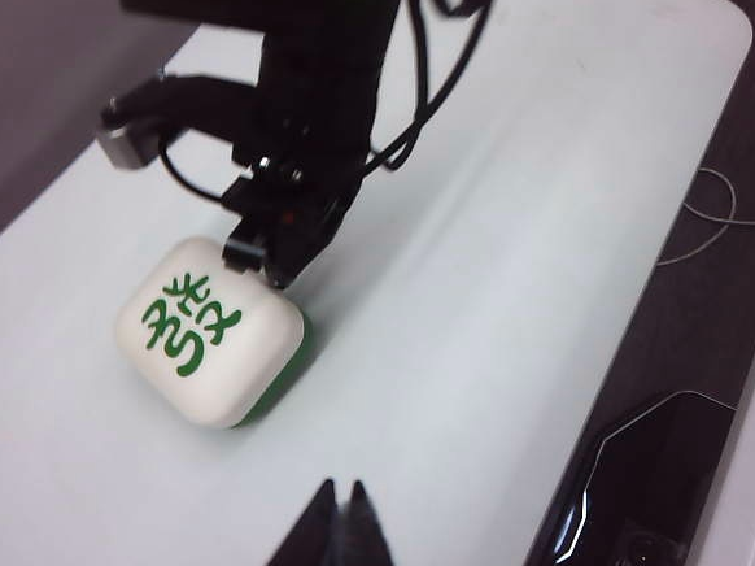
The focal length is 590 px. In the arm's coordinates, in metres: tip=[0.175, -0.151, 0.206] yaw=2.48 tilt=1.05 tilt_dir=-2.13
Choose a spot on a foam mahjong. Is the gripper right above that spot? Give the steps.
Foam mahjong: at (204, 330)
Going straight down, the gripper lands: below the picture
Offset right in the picture: about -0.136 m
Offset up in the picture: about 0.124 m
Picture right, in the arm's axes = (cos(yaw), sin(yaw)) = (cos(2.48), sin(2.48)) = (-0.789, 0.614)
Picture up, in the arm's axes = (-sin(yaw), cos(yaw)) = (-0.614, -0.789)
Move = offset right * picture right + offset up * picture up = -0.136 * (-0.789, 0.614) + 0.124 * (-0.614, -0.789) = (0.031, -0.181) m
New position = tip + move = (0.175, -0.151) + (0.031, -0.181) = (0.206, -0.332) m
Length of the move = sqrt(0.031^2 + (-0.181)^2) = 0.184 m
Lined up (within 0.02 m)? 0.184 >= 0.02, so no
